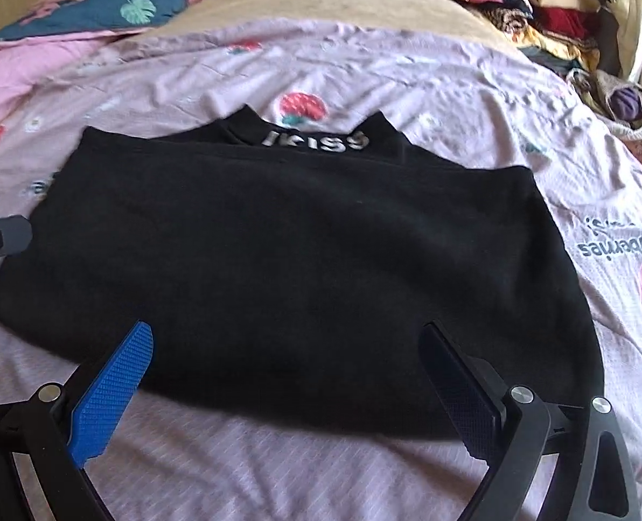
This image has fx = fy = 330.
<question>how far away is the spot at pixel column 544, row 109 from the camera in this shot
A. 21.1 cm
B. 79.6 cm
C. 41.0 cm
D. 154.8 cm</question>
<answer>C.</answer>
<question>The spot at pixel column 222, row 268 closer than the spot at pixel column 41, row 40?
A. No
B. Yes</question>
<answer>B.</answer>
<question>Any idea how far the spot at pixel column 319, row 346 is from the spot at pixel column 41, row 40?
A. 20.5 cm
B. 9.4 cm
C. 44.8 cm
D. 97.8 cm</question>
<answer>D.</answer>
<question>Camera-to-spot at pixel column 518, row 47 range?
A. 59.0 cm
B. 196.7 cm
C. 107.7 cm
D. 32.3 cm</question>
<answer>C.</answer>
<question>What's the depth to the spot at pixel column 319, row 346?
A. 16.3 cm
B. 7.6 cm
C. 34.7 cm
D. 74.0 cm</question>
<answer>A.</answer>
